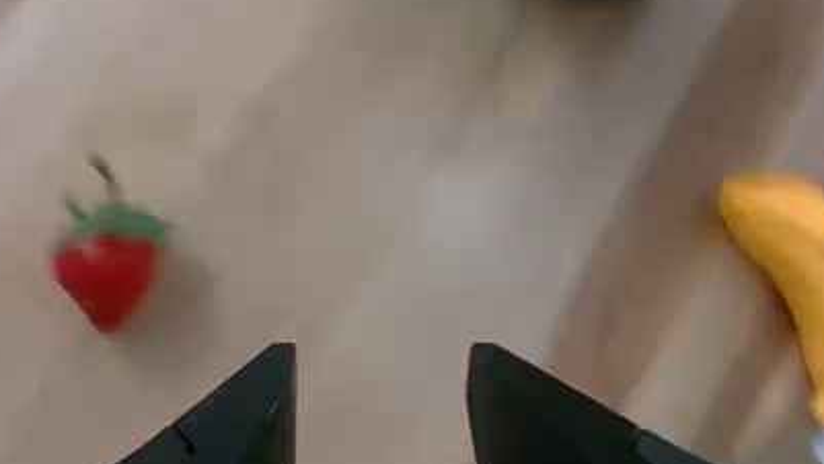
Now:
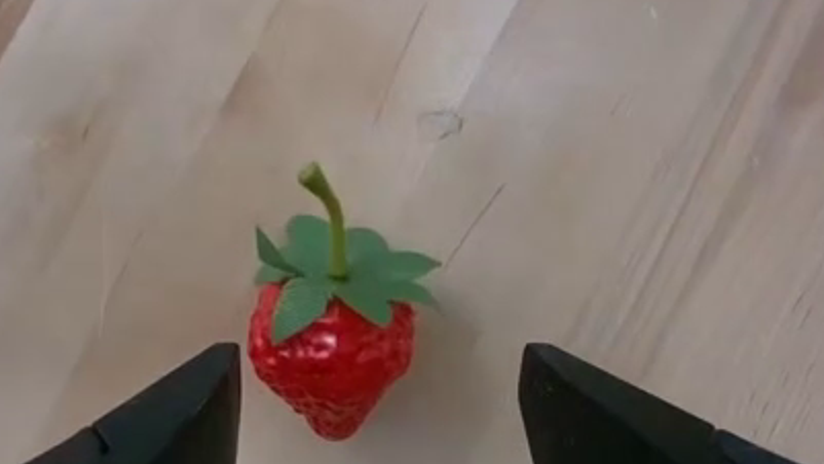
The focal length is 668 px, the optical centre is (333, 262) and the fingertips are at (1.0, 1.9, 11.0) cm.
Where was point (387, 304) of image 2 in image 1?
[136, 240]
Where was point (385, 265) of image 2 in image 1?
[140, 219]
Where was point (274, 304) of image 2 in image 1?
[69, 237]
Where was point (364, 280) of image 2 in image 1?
[125, 224]
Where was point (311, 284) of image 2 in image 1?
[91, 224]
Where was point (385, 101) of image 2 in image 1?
[169, 137]
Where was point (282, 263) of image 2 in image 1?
[77, 209]
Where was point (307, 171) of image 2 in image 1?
[93, 156]
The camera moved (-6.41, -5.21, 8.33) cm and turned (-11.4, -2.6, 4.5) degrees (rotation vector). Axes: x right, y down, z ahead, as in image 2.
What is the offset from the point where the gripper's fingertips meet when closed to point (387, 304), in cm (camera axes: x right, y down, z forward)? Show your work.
In image 1: (136, 240)
Lens distortion: small
Corrected for the turn = (136, 240) rotated by (11.4, 2.6, -4.5) degrees = (158, 120)
Shift in x = 158 − 387 = -229 px
Pixels from centre = 158 − 333 = -175 px
Depth = (focal length × move right − pixels from centre × move ahead) ÷ shift = (668 × (-6.41) − (-175) × 8.33) ÷ (-229) = (-4281.88 − (-1457.75)) ÷ (-229) = -2824.13 ÷ (-229) = 12.3 cm
Right of the camera = (x − centre x) × depth ÷ focal length = (387 − 333) × 12.3 ÷ 668 = 1.0 cm
Down from the camera = (y − centre y) × depth ÷ focal length = (304 − 262) × 12.3 ÷ 668 = 0.8 cm
From the fingertips = (right, down, depth) − fingertips = (1.0, 0.8, 12.3) − (1.0, 1.9, 11.0) = (0.0, -1.1, 1.3) cm
Would the fingertips close on that exact spot? no
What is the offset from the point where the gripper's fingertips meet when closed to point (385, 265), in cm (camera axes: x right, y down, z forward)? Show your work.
In image 1: (140, 219)
Lens distortion: small
Corrected for the turn = (140, 219) rotated by (11.4, 2.6, -4.5) degrees = (159, 98)
Shift in x = 159 − 385 = -226 px
Pixels from centre = 159 − 333 = -174 px
Depth = (focal length × move right − pixels from centre × move ahead) ÷ shift = (668 × (-6.41) − (-174) × 8.33) ÷ (-226) = (-4281.88 − (-1449.42)) ÷ (-226) = -2832.46 ÷ (-226) = 12.5 cm
Right of the camera = (x − centre x) × depth ÷ focal length = (385 − 333) × 12.5 ÷ 668 = 1.0 cm
Down from the camera = (y − centre y) × depth ÷ focal length = (265 − 262) × 12.5 ÷ 668 = 0.1 cm
From the fingertips = (right, down, depth) − fingertips = (1.0, 0.1, 12.5) − (1.0, 1.9, 11.0) = (0.0, -1.8, 1.5) cm
Would the fingertips close on that exact spot? no
